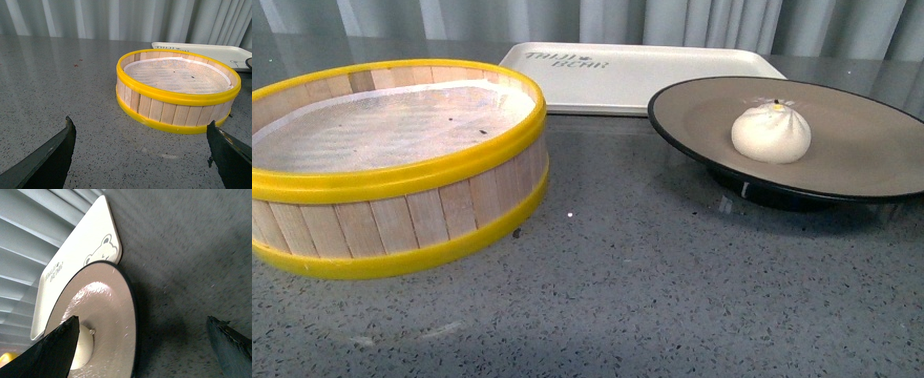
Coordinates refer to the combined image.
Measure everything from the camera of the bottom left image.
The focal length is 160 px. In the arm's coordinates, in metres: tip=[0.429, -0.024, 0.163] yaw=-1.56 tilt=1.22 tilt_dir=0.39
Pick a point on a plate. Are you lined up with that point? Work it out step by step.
Plate: pixel (106, 307)
Spot straight below the gripper: (189, 338)
Error right in the picture ≈ -0.097 m
Error up in the picture ≈ 0.051 m
Picture right, in the arm's axes = (cos(yaw), sin(yaw)) = (cos(-1.56), sin(-1.56)) = (0.011, -1.000)
Picture up, in the arm's axes = (-sin(yaw), cos(yaw)) = (1.000, 0.011)
Move = error right * picture right + error up * picture up = -0.097 * (0.011, -1.000) + 0.051 * (1.000, 0.011) = (0.050, 0.098) m
Target = tip + move = (0.429, -0.024) + (0.050, 0.098) = (0.479, 0.074) m
Length of the move = sqrt(0.050^2 + 0.098^2) = 0.110 m
Lined up (within 0.02 m)? 0.110 >= 0.02, so no
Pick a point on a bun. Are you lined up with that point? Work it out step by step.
Bun: pixel (83, 350)
Spot straight below the gripper: (189, 338)
Error right in the picture ≈ -0.122 m
Error up in the picture ≈ -0.003 m
Picture right, in the arm's axes = (cos(yaw), sin(yaw)) = (cos(-1.56), sin(-1.56)) = (0.011, -1.000)
Picture up, in the arm's axes = (-sin(yaw), cos(yaw)) = (1.000, 0.011)
Move = error right * picture right + error up * picture up = -0.122 * (0.011, -1.000) + (-0.003) * (1.000, 0.011) = (-0.004, 0.122) m
Target = tip + move = (0.429, -0.024) + (-0.004, 0.122) = (0.425, 0.098) m
Length of the move = sqrt((-0.004)^2 + 0.122^2) = 0.122 m
Lined up (within 0.02 m)? 0.122 >= 0.02, so no
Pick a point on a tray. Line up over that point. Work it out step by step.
Tray: pixel (78, 264)
Spot straight below the gripper: (189, 338)
Error right in the picture ≈ -0.233 m
Error up in the picture ≈ 0.208 m
Picture right, in the arm's axes = (cos(yaw), sin(yaw)) = (cos(-1.56), sin(-1.56)) = (0.011, -1.000)
Picture up, in the arm's axes = (-sin(yaw), cos(yaw)) = (1.000, 0.011)
Move = error right * picture right + error up * picture up = -0.233 * (0.011, -1.000) + 0.208 * (1.000, 0.011) = (0.205, 0.235) m
Target = tip + move = (0.429, -0.024) + (0.205, 0.235) = (0.634, 0.211) m
Length of the move = sqrt(0.205^2 + 0.235^2) = 0.312 m
Lined up before moving (within 0.02 m)? 0.312 >= 0.02, so no
